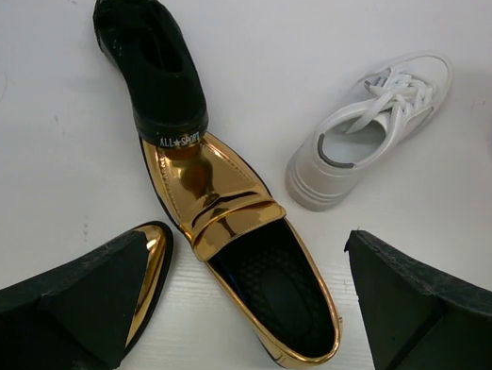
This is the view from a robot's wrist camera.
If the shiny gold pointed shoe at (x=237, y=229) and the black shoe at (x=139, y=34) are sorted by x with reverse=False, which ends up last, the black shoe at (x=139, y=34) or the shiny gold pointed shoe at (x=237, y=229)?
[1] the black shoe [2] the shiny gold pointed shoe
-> 2
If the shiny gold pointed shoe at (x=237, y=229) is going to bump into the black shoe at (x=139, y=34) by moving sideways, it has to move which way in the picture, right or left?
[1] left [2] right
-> 1
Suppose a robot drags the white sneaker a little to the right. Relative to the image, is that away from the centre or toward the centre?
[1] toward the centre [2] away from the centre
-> 2
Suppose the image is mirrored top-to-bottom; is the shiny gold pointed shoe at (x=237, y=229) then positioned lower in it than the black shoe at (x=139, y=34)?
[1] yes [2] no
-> 2
